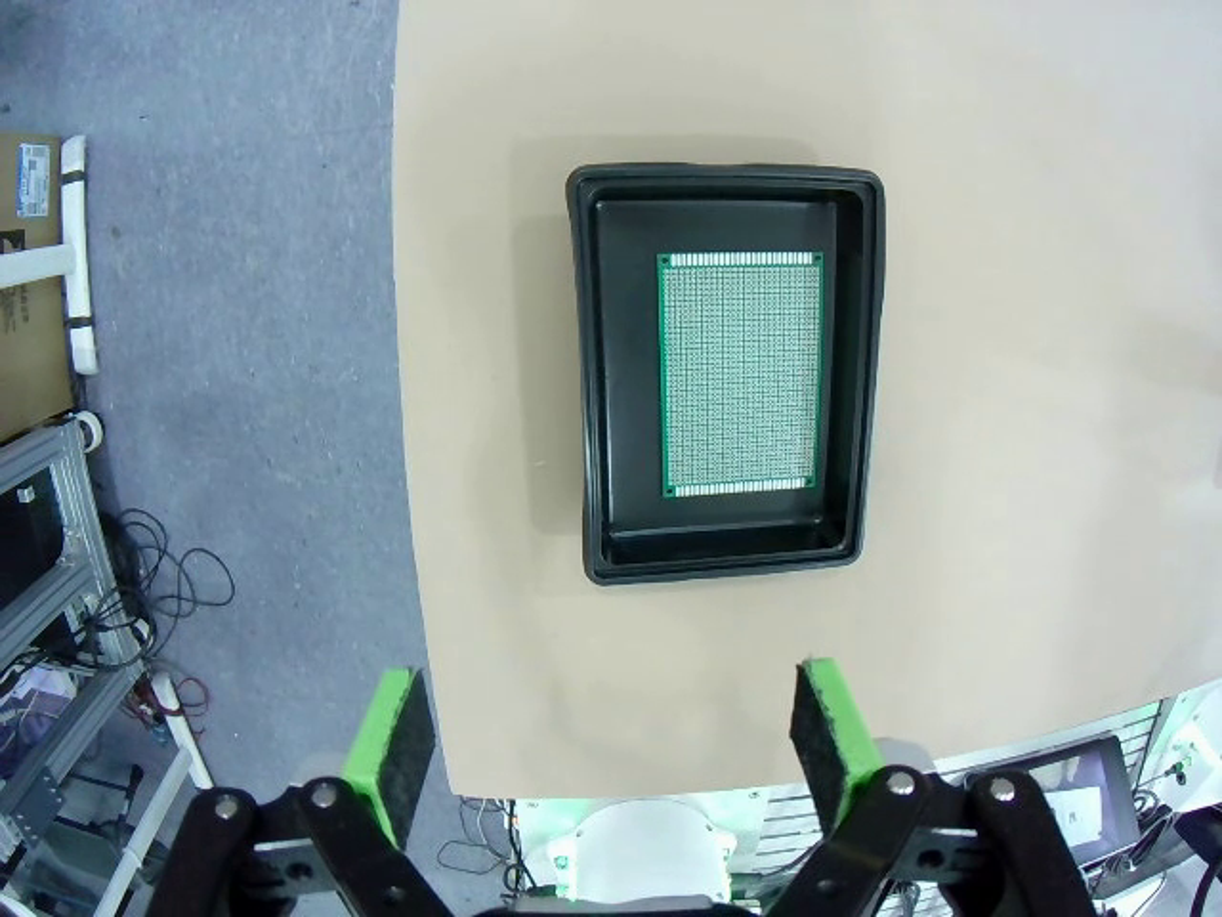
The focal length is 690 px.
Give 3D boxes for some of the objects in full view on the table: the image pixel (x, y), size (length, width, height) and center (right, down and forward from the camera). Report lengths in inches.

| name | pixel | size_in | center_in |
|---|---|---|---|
| black plastic tray | [621, 216] | [7.5, 5.4, 1.3] | [2.1, -1.4, 12.2] |

